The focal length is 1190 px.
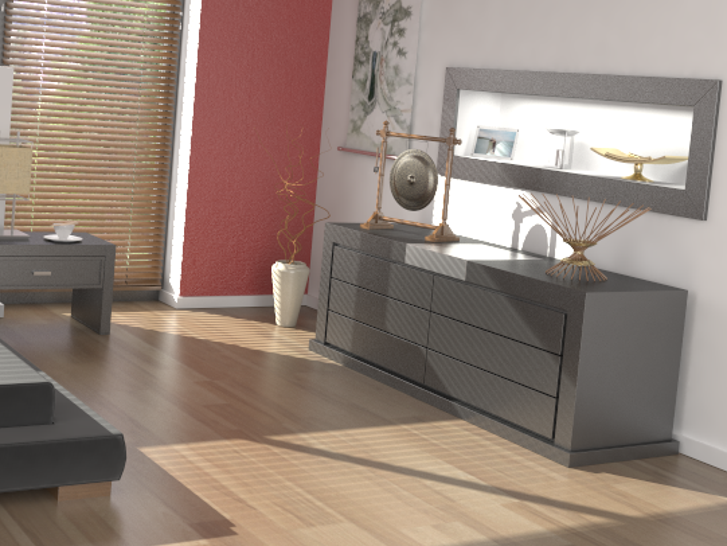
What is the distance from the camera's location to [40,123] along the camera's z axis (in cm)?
595

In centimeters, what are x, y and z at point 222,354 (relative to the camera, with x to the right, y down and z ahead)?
(-64, 36, 537)

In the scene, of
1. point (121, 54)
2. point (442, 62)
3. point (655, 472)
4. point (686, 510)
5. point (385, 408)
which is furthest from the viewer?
point (121, 54)

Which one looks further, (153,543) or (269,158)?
(269,158)

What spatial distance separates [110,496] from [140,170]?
10.0 feet

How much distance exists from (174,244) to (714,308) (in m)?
3.00

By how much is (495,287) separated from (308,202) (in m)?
2.29

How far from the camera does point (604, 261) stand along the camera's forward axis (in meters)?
4.85

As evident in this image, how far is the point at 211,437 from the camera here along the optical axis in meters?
4.13

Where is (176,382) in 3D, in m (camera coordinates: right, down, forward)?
(-0.75, 0.44, 4.80)

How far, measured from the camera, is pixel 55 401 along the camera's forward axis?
3701 millimetres

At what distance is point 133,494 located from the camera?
11.5 feet

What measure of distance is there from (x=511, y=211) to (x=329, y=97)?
1.64 meters

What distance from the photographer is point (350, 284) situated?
5.37 meters

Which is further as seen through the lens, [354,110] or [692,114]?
[354,110]

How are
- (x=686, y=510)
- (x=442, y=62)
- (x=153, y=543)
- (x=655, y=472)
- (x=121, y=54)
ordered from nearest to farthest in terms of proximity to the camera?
(x=153, y=543) < (x=686, y=510) < (x=655, y=472) < (x=442, y=62) < (x=121, y=54)

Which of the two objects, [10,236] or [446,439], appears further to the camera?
[10,236]

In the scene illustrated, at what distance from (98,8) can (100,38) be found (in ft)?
0.55

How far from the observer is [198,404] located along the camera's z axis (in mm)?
4528

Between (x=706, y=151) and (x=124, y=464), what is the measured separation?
2365 mm

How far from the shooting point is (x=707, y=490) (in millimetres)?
4130

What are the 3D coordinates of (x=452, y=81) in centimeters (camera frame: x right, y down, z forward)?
(42, -90, 560)

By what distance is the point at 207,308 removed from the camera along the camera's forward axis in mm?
6377
